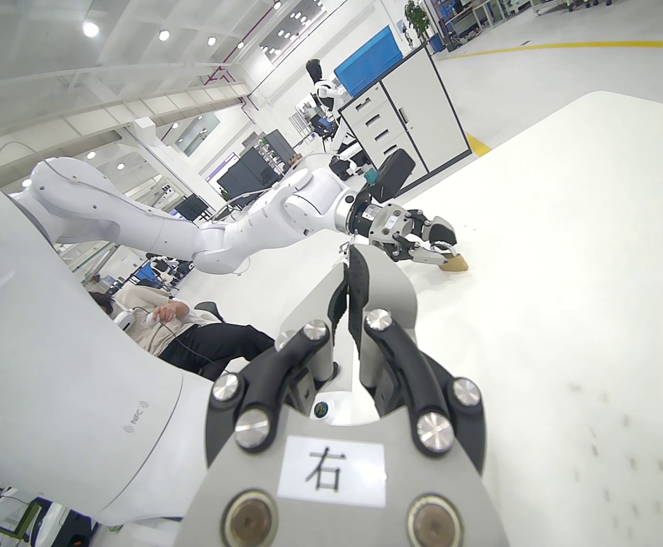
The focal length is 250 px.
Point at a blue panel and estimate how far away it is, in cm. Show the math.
Position in the image: (368, 56)
Opposite edges: (342, 84), (395, 41)
Span in pixels = √((395 - 342)² + (84 - 41)²) = 68 px
Actual span ≈ 43.6 cm
Distance from the camera = focal length × actual span / span in pixels = 250 × 43.6 / 68 = 160.3 cm
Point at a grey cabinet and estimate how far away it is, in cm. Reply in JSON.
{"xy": [415, 118], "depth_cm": 187.5}
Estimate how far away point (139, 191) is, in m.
5.352
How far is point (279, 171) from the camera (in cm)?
493.0
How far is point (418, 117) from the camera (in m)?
1.869
